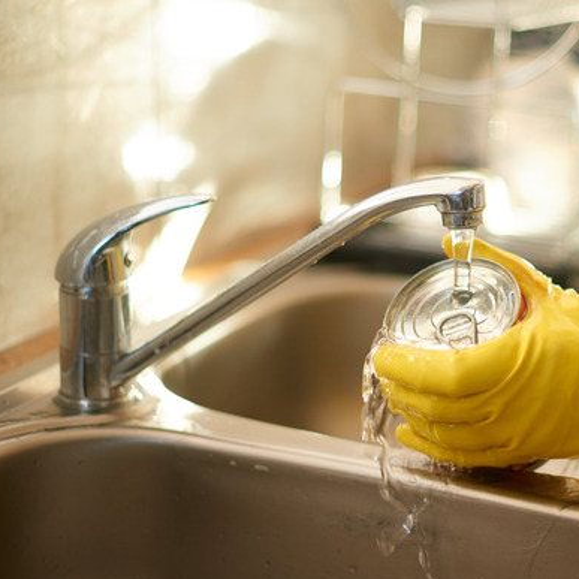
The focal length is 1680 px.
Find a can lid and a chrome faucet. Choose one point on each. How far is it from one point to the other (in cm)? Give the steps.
Can lid: pixel (454, 305), depth ≈ 90.3 cm
Chrome faucet: pixel (109, 285), depth ≈ 96.6 cm
Gap in the image plane ≈ 19.9 cm
Depth gap = 96.6 − 90.3 = 6.3 cm
Straight-line distance = √(gap in the image plane² + depth gap²) = √(19.9² + 6.3²) = 20.9 cm
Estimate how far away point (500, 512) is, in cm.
90.4
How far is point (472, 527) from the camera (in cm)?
91.2
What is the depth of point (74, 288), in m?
0.961
